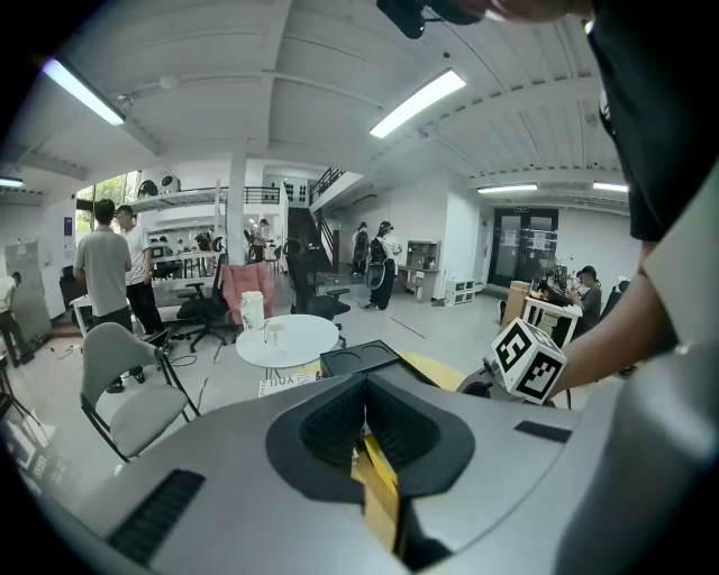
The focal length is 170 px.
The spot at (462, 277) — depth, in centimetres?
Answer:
Roughly 381.3cm.
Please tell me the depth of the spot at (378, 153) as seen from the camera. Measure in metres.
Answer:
Close to 2.657m.
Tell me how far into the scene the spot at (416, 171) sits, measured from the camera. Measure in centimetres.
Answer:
It's roughly 322.9cm from the lens.
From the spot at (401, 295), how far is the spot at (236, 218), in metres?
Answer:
It comes to 3.701m.
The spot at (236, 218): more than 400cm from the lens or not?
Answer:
no
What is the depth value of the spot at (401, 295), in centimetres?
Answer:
The camera is 406.4cm from the spot at (401, 295).
